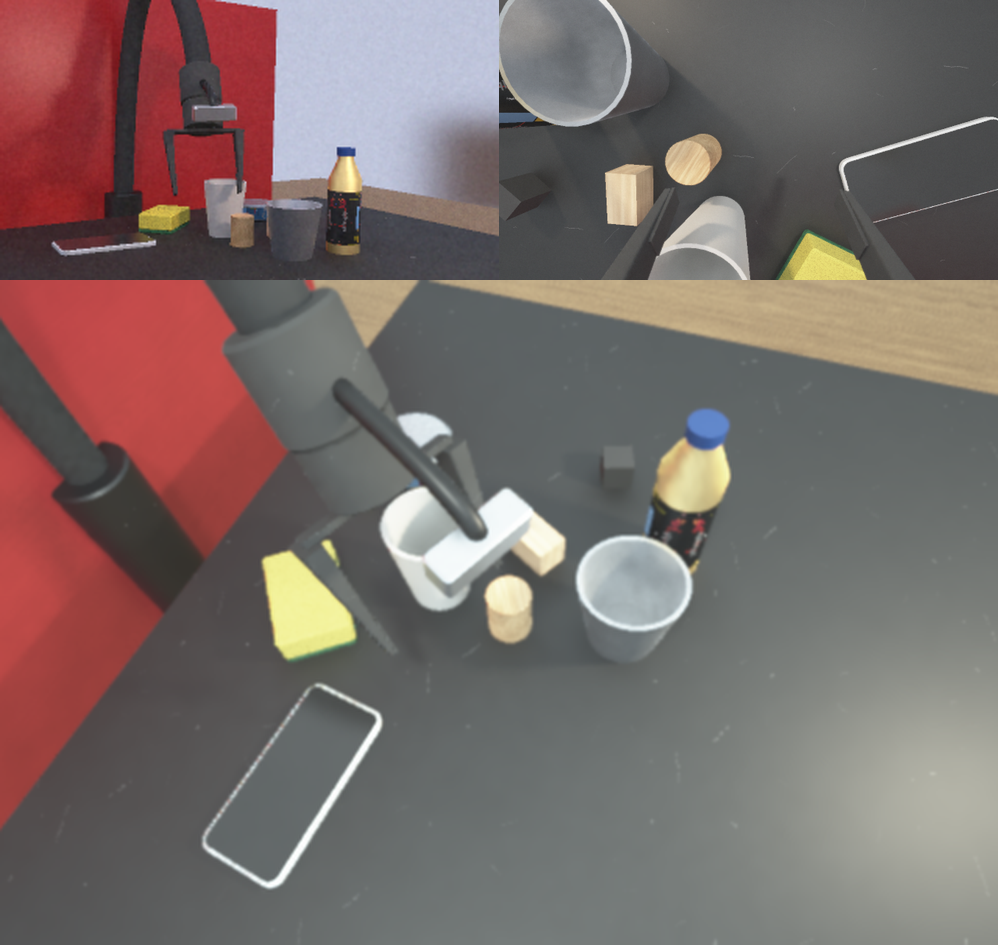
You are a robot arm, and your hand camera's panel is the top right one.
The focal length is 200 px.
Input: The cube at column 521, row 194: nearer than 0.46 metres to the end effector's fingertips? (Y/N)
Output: Y
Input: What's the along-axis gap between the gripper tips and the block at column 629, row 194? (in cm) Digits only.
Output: 4.2
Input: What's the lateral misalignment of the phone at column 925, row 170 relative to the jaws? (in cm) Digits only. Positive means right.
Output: +17.0
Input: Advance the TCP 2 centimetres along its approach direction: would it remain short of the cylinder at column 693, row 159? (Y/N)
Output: Y
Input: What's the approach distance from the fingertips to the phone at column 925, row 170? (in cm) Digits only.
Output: 6.4
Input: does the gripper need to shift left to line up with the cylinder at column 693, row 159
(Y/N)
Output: Y
